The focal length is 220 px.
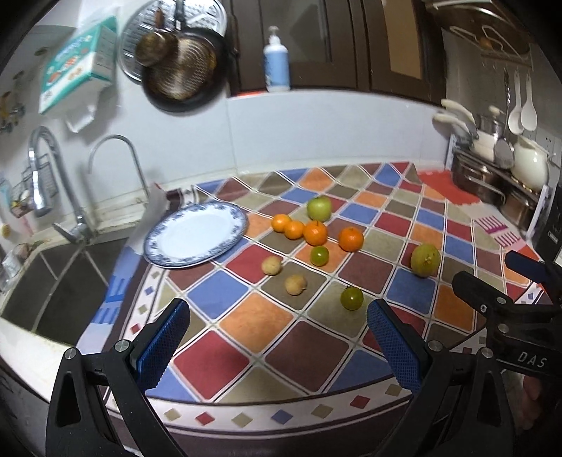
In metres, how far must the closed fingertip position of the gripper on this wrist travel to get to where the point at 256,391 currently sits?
0.128

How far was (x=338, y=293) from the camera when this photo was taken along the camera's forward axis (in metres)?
0.271

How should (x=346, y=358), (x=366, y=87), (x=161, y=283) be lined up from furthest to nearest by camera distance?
(x=366, y=87)
(x=161, y=283)
(x=346, y=358)

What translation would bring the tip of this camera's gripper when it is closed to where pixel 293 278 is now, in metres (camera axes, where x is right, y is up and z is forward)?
(0.019, -0.016, 0.143)

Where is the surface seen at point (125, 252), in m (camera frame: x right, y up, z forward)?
(-0.318, -0.029, 0.367)

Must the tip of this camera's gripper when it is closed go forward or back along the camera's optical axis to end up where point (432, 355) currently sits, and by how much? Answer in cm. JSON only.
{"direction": "back", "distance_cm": 7.5}

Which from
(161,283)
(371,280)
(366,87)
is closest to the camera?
(371,280)

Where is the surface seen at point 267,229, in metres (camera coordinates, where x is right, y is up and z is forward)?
(-0.021, 0.018, 0.404)

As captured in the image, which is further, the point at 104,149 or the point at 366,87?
the point at 366,87

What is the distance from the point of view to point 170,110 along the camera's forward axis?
41.0 cm

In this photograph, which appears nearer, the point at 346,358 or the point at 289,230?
the point at 346,358

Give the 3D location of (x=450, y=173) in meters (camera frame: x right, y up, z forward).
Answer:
(0.601, 0.229, 0.551)

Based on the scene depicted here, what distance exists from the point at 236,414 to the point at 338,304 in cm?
17.8

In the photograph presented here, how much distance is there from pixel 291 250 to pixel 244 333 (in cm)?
16.0

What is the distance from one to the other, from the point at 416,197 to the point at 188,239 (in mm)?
548

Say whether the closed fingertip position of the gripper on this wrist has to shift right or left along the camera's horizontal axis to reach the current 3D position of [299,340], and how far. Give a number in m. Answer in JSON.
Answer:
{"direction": "right", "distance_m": 0.024}

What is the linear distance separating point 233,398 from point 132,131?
61.5 centimetres

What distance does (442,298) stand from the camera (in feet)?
0.769

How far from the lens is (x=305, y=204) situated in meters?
0.472

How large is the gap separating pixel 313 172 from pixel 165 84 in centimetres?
43.1

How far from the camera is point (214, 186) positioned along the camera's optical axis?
0.527 metres

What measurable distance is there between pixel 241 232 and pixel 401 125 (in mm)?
555

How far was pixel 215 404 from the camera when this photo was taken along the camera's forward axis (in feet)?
0.535

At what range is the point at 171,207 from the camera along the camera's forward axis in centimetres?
51.8

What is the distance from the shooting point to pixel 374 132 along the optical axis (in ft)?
1.692

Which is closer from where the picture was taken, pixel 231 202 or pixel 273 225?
pixel 273 225

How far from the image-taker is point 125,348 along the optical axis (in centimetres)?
5.9
